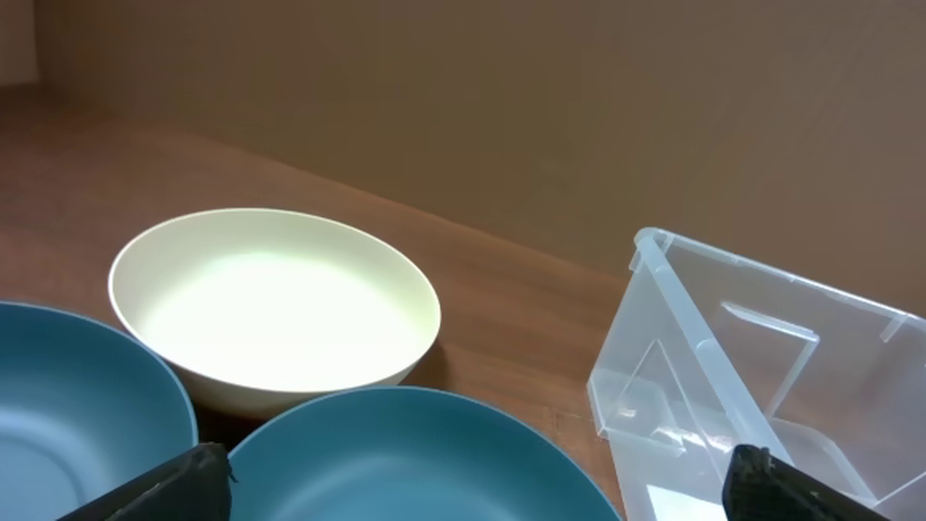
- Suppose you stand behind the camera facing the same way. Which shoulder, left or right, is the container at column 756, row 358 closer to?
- right
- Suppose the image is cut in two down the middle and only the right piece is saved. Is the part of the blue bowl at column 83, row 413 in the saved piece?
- no
